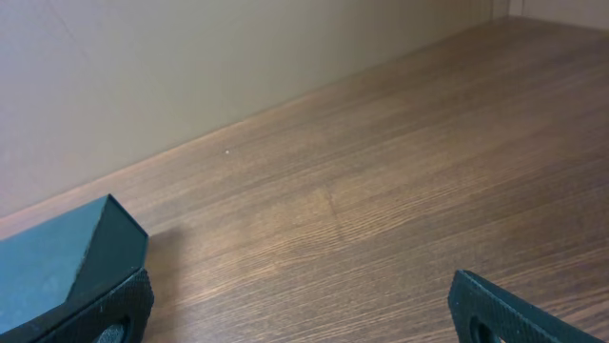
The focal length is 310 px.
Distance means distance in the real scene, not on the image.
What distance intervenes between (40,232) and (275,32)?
0.451 m

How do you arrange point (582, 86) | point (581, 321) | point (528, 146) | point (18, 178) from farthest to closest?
point (18, 178), point (582, 86), point (528, 146), point (581, 321)

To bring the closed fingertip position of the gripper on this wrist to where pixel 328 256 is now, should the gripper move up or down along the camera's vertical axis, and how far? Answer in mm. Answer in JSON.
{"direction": "down", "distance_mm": 49}

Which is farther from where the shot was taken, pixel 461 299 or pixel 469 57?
pixel 469 57

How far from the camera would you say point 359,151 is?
41.9 cm

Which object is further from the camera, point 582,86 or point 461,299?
point 582,86

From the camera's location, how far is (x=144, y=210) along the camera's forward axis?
47.2 cm

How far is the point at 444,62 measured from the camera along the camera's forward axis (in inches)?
21.41

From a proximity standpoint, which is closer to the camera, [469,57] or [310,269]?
[310,269]

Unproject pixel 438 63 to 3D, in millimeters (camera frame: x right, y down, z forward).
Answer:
(244, -191, 548)

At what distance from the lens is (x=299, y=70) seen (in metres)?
0.594

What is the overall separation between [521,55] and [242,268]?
1.709 ft

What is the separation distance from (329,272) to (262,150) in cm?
26.6

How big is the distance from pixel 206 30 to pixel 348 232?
423 millimetres

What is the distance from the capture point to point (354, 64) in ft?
2.001

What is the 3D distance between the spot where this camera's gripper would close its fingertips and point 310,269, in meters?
0.211

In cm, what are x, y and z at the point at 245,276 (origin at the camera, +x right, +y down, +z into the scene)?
(-5.7, 10.8, 31.4)

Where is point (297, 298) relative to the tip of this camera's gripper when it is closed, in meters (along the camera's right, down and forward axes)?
(-0.004, 0.080, 0.182)

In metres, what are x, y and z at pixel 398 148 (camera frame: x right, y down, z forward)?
(0.125, -0.029, 0.399)

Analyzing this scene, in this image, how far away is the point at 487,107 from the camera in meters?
0.406

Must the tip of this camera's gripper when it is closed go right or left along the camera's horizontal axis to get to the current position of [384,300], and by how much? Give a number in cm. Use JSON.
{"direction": "right", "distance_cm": 6.8}

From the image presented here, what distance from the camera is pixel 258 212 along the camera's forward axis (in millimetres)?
385

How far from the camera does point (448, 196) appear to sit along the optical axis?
31.3cm

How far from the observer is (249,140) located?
540 millimetres

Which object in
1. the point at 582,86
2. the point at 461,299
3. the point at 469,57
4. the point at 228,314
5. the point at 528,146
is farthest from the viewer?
the point at 469,57

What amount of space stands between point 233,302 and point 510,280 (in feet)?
0.776

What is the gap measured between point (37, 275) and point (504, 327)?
14.60 inches
